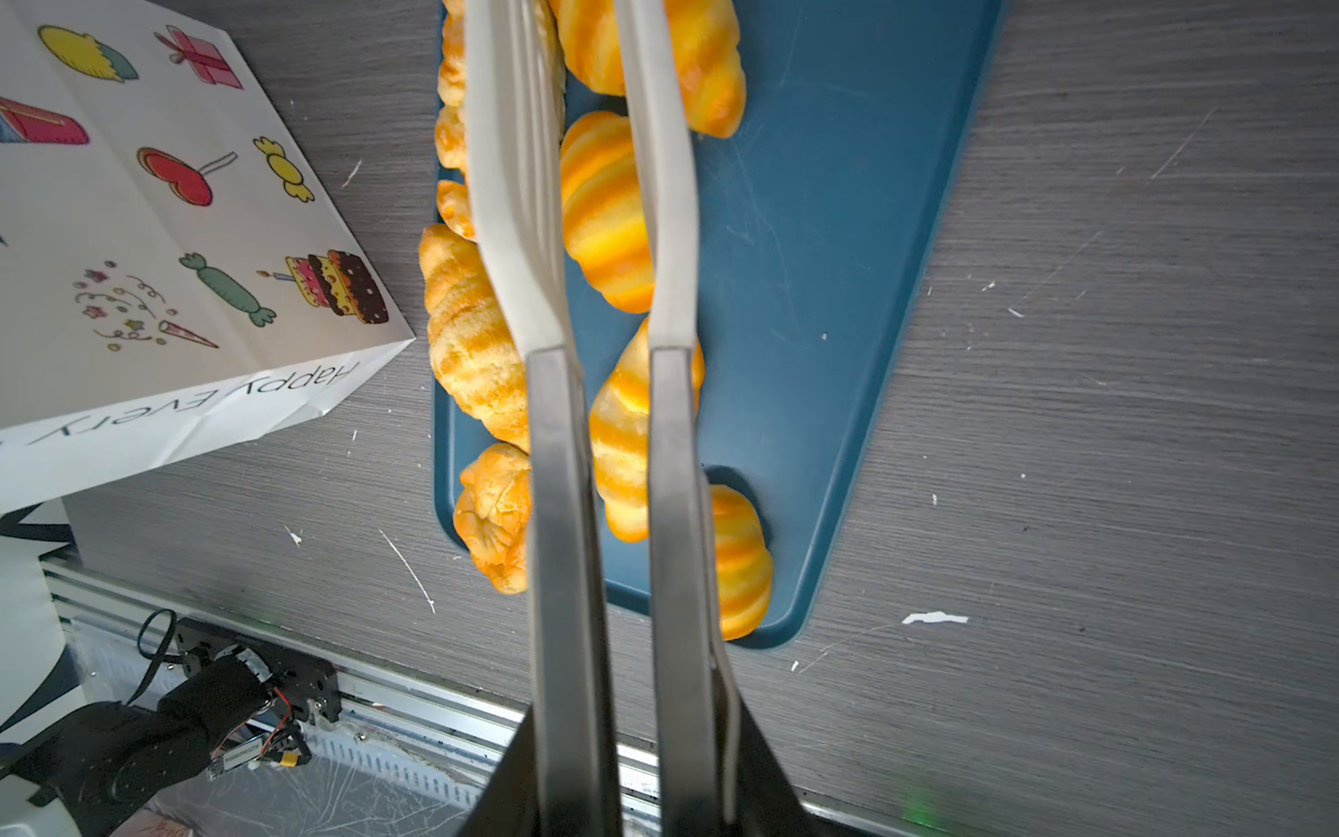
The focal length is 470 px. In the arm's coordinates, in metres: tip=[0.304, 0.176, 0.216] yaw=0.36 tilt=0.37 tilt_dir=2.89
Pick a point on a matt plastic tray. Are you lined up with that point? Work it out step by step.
Matt plastic tray: pixel (825, 187)
Where the gripper would land: (736, 428)
Error right in the image: about 0.039 m
Error up in the image: about 0.120 m
Image right, in the arm's axes = (cos(yaw), sin(yaw)) = (cos(0.36), sin(0.36)) = (0.936, 0.352)
Image up, in the arm's axes = (-sin(yaw), cos(yaw)) = (-0.352, 0.936)
Move = error right * image right + error up * image up = 0.039 * (0.936, 0.352) + 0.120 * (-0.352, 0.936) = (-0.006, 0.126) m
New position = tip + move = (0.304, 0.176) + (-0.006, 0.126) = (0.298, 0.302) m
Length of the move = sqrt((-0.006)^2 + 0.126^2) = 0.126 m
Lined up (within 0.02 m)? 0.126 >= 0.02, so no
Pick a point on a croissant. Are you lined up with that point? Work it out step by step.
Croissant: pixel (471, 350)
Where the gripper would land: (736, 428)
Error right in the image: about -0.139 m
Error up in the image: about 0.045 m
Image right, in the arm's axes = (cos(yaw), sin(yaw)) = (cos(0.36), sin(0.36)) = (0.936, 0.352)
Image up, in the arm's axes = (-sin(yaw), cos(yaw)) = (-0.352, 0.936)
Move = error right * image right + error up * image up = -0.139 * (0.936, 0.352) + 0.045 * (-0.352, 0.936) = (-0.146, -0.007) m
New position = tip + move = (0.304, 0.176) + (-0.146, -0.007) = (0.158, 0.169) m
Length of the move = sqrt((-0.146)^2 + (-0.007)^2) = 0.146 m
Lined up (within 0.02 m)? 0.146 >= 0.02, so no
